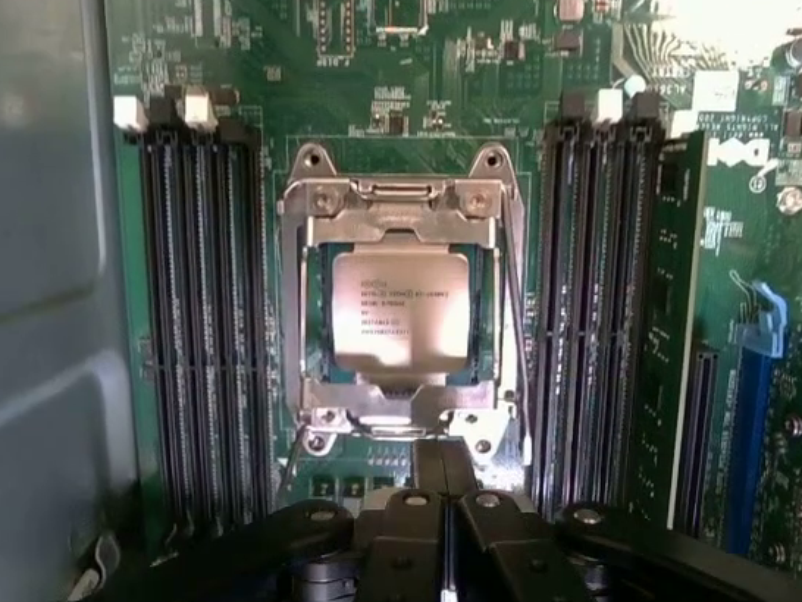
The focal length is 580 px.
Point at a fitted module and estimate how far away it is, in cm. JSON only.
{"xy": [676, 316], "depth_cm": 16.0}
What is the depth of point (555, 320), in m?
0.185
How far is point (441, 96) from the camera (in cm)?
17.6
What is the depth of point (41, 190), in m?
0.151
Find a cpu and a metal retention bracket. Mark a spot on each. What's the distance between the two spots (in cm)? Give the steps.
Cpu: pixel (401, 309), depth ≈ 18.0 cm
Metal retention bracket: pixel (401, 198), depth ≈ 17.6 cm
Difference across the image ≈ 3.4 cm
Depth difference = 18.0 − 17.6 = 0.4 cm
Total distance = √(difference across the image² + depth difference²) = √(3.4² + 0.4²) = 3.4 cm
